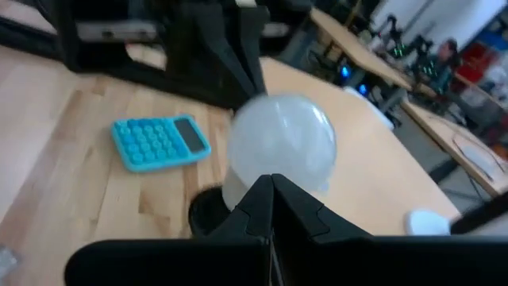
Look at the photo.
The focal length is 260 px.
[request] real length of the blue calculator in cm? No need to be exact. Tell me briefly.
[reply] 16cm or so.
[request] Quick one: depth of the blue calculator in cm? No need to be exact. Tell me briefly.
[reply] 46cm or so.
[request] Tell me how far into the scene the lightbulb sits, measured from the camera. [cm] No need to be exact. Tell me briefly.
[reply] Around 14cm.
